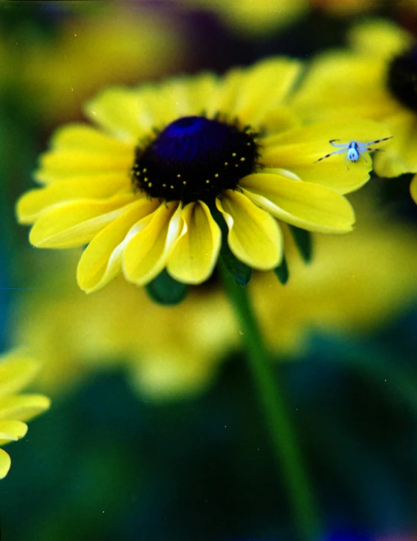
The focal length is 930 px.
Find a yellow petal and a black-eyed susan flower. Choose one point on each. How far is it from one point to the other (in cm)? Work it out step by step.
Yellow petal: at (318, 146), depth ≈ 14.5 cm
Black-eyed susan flower: at (189, 177), depth ≈ 14.0 cm
Gap across the image ≈ 2.1 cm
Depth gap = 14.5 − 14.0 = 0.5 cm
Total distance = √(gap across the image² + depth gap²) = √(2.1² + 0.5²) = 2.2 cm
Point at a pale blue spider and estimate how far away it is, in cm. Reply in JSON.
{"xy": [353, 149], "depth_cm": 13.7}
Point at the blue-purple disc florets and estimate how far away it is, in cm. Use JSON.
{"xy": [195, 160], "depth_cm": 14.1}
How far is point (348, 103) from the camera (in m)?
0.162
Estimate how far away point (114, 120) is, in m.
0.168
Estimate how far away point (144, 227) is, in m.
0.137
